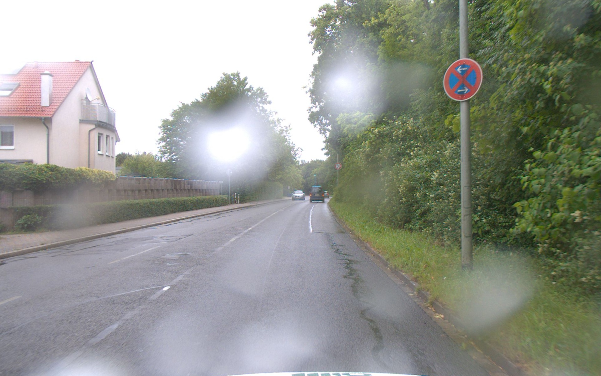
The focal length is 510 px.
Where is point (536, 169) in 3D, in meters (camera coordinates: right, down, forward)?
(2.84, -0.18, 6.21)

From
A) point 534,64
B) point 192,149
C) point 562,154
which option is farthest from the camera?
point 192,149

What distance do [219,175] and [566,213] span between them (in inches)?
2104

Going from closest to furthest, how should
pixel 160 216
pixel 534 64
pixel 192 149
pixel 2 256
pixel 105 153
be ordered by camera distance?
pixel 534 64, pixel 2 256, pixel 160 216, pixel 105 153, pixel 192 149

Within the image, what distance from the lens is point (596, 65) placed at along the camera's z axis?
5.94 meters

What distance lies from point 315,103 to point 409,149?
18055 mm

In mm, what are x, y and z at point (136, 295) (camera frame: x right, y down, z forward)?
(-2333, 1453, 6988)

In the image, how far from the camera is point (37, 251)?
1310 centimetres

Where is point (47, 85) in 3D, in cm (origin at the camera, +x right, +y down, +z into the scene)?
(-1558, -573, 3049)

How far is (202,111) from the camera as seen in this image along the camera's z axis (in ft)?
191

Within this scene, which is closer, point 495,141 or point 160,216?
point 495,141

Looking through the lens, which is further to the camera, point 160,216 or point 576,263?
point 160,216

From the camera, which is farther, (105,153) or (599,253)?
(105,153)

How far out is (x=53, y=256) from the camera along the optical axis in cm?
1168

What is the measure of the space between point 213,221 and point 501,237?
1581cm

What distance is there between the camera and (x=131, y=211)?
958 inches

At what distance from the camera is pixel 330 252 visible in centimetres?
1190

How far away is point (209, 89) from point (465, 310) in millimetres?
52819

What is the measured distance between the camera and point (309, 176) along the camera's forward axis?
44950 millimetres

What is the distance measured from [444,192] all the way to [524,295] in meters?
4.97

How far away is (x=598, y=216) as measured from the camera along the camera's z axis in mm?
5285

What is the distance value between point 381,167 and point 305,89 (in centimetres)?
2241

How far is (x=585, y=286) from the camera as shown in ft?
18.9
